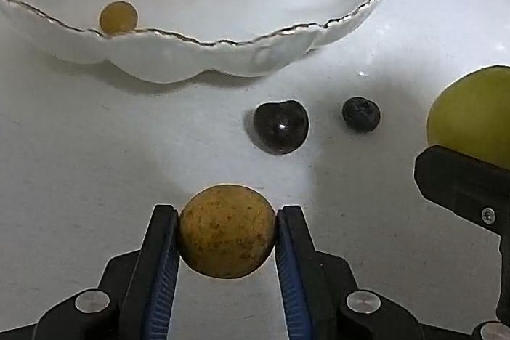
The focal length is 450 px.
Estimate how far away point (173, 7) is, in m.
0.297
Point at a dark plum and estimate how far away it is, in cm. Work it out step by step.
Location: (280, 128)
Opposite edges: (256, 135), (308, 117)
Apparent size = sqrt((308 - 256)^2 + (135 - 117)^2) = 55 px
Actual size: about 2.9 cm
Depth = focal length * actual size / apparent size = 450 * 2.9 / 55 = 23.7 cm
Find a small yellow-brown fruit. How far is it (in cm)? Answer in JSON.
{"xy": [225, 241], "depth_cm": 10.5}
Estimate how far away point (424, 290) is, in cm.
18.8
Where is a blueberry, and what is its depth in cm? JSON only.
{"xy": [362, 115], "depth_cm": 24.4}
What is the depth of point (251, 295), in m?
0.183
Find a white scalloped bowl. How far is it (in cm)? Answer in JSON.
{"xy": [173, 56], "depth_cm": 19.6}
